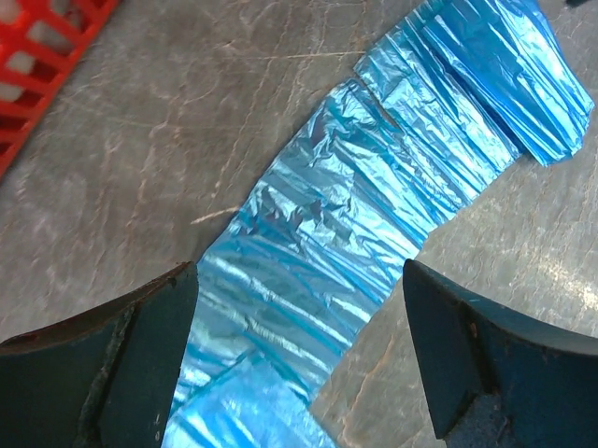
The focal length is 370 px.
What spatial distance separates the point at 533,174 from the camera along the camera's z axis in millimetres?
241

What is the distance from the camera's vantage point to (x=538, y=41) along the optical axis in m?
0.204

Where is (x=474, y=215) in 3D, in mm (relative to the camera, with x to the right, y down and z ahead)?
(112, -6, 240)

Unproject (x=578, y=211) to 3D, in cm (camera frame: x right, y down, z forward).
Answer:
(18.9, -0.9, 25.0)

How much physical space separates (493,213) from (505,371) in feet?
0.624

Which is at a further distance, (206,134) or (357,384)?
(357,384)

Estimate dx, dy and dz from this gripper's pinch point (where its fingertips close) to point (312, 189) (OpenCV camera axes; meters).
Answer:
(0.007, -0.042, 0.074)

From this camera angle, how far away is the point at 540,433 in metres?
0.068

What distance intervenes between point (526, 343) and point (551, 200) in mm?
219

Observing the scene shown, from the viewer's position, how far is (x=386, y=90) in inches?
8.64

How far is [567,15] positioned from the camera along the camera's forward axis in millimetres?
229

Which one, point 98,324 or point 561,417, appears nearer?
point 561,417

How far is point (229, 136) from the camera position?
21.4 centimetres

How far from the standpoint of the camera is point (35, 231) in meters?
0.207

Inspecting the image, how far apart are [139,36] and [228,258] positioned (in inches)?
5.27

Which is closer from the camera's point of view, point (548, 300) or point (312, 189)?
point (312, 189)

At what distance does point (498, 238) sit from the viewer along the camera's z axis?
245mm

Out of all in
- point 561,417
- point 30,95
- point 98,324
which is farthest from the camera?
point 30,95

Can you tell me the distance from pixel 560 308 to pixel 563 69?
0.528 feet

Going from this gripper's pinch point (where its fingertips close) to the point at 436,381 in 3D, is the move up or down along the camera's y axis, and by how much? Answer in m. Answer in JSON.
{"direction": "down", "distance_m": 0.029}

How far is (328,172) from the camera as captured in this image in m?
0.223

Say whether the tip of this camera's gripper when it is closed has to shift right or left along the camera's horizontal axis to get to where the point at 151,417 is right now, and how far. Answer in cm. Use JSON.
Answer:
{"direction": "left", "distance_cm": 4.2}

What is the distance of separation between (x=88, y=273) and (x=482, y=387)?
0.701 feet

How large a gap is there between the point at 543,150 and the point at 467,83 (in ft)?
0.206

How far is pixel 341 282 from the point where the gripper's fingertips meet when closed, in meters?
0.090

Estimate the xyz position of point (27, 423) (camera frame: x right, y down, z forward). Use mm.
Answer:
(-46, 33, 61)

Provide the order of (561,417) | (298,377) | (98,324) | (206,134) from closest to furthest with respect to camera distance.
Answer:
(561,417) < (98,324) < (206,134) < (298,377)
